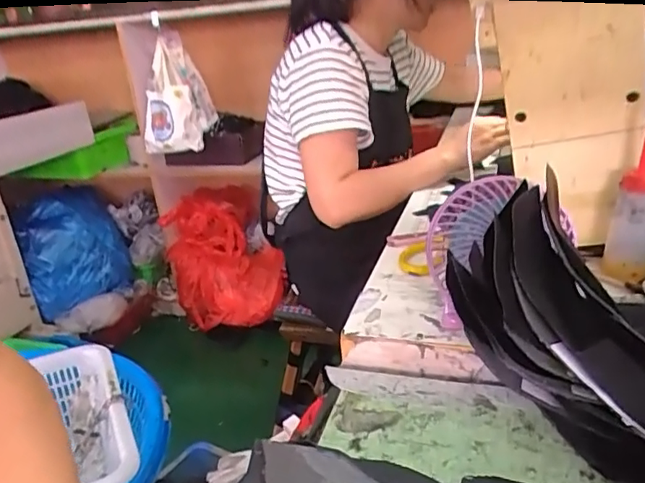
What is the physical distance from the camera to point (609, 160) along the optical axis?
0.591 meters

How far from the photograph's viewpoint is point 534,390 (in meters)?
0.389

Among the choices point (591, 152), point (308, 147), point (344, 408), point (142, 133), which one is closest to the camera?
point (344, 408)

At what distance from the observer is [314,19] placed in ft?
2.989

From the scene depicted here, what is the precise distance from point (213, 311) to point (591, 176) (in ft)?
5.004

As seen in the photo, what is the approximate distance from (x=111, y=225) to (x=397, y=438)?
184.0 centimetres

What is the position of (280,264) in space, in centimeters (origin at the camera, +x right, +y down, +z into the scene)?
(-14.9, 8.4, 195.5)

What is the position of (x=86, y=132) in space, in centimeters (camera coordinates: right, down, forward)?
(-78.3, -36.1, 180.9)

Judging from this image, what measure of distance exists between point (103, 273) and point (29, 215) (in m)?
0.357

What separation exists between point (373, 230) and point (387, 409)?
503mm

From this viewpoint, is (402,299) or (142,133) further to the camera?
(142,133)

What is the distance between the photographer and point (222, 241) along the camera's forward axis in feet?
6.638

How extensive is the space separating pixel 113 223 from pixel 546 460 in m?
1.956

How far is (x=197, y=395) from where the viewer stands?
5.553 ft

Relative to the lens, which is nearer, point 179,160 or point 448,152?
point 448,152

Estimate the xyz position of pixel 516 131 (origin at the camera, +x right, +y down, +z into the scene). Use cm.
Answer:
(21.9, -12.4, 61.5)

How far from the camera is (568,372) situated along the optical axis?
0.345 m

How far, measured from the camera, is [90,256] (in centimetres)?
193.3

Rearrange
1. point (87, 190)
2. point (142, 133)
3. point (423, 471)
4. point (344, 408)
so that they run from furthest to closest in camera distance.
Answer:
point (87, 190)
point (142, 133)
point (344, 408)
point (423, 471)

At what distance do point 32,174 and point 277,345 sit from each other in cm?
108.2

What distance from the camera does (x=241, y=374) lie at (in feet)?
6.262

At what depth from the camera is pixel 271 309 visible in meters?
1.932

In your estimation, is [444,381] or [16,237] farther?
[16,237]
